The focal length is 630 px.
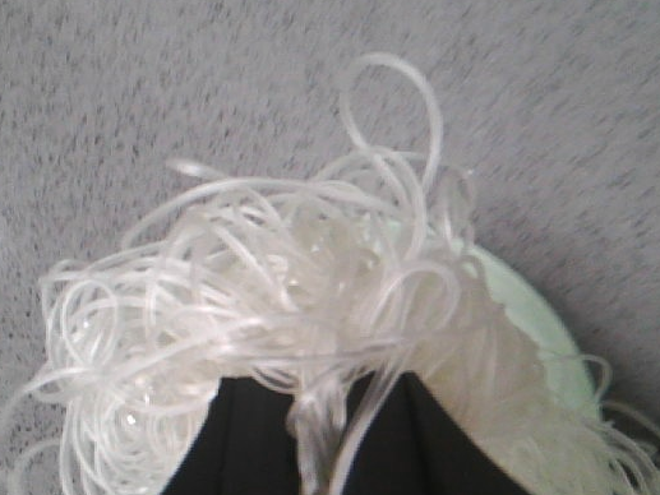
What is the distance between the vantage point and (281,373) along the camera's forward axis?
11.1 cm

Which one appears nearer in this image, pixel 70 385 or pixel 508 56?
pixel 70 385

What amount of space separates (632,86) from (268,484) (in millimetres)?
284

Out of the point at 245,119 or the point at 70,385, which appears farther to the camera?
the point at 245,119

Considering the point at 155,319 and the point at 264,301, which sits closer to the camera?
the point at 264,301

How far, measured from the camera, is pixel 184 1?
344 millimetres

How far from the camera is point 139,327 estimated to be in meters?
0.193

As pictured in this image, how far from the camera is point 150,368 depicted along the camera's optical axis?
15.5 cm

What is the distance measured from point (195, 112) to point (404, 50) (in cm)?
11.0

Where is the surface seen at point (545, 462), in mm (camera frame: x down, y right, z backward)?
(58, 58, -174)

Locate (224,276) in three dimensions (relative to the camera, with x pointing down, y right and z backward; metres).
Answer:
(0.006, -0.024, -0.141)

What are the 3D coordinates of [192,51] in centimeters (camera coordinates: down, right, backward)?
(-10.4, -7.4, -33.5)

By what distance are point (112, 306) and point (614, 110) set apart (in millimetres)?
237

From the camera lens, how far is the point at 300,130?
314 millimetres

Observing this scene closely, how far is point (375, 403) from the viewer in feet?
0.333

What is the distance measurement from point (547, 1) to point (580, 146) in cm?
7.9

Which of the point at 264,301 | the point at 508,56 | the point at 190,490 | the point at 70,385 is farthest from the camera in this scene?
the point at 508,56

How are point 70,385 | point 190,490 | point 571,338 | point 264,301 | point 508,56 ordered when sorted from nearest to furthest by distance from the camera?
1. point 190,490
2. point 264,301
3. point 70,385
4. point 571,338
5. point 508,56

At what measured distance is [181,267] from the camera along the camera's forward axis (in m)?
0.150

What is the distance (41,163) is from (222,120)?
0.100m

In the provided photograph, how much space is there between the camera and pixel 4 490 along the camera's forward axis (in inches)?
11.19

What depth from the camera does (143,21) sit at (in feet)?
1.130

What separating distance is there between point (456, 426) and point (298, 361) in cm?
3.1
